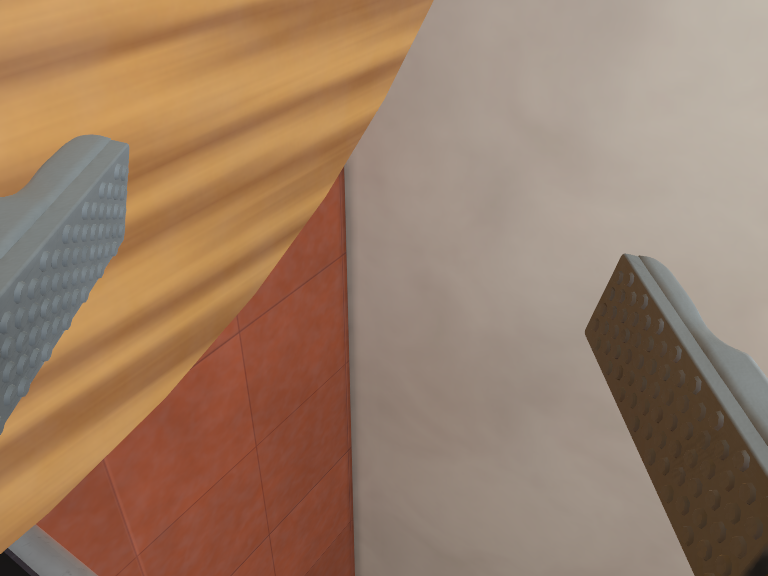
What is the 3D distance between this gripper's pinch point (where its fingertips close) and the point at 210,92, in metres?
0.352

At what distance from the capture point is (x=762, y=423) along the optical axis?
10.3 cm

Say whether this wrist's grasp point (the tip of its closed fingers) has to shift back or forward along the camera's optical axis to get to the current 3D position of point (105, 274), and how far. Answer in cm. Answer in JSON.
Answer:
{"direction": "forward", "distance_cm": 28.9}

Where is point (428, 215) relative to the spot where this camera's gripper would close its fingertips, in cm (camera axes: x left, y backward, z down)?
(-12.3, -173.0, -18.9)

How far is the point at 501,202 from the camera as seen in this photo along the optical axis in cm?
171.9

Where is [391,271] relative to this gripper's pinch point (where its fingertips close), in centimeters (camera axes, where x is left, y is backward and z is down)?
(-2.4, -191.9, -4.1)

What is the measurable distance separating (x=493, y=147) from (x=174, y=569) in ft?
4.769

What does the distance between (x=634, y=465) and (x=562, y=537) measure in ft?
1.525

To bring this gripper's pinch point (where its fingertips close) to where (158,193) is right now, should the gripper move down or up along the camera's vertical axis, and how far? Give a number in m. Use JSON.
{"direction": "up", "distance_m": 0.053}

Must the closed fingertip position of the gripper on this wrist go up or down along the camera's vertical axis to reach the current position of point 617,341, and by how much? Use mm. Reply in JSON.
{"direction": "down", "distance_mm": 20}

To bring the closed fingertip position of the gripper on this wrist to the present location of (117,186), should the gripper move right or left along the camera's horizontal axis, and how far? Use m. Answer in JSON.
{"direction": "left", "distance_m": 0.048}

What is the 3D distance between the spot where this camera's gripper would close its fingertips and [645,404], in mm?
61

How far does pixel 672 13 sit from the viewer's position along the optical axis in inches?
50.90

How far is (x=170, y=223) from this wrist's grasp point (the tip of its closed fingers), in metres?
0.353

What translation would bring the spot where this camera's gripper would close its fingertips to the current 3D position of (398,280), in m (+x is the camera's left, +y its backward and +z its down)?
(-0.045, -1.921, -0.014)

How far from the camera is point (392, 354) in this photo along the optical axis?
2.253 meters

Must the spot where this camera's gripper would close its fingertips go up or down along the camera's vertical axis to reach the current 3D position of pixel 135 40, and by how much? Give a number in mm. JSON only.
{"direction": "up", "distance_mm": 133}

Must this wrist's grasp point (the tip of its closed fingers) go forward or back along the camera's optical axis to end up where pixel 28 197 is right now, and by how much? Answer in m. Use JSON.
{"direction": "back", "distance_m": 0.040}

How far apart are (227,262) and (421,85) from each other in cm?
126.9

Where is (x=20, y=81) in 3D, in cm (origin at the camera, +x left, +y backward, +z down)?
(18.4, -34.8, -10.5)
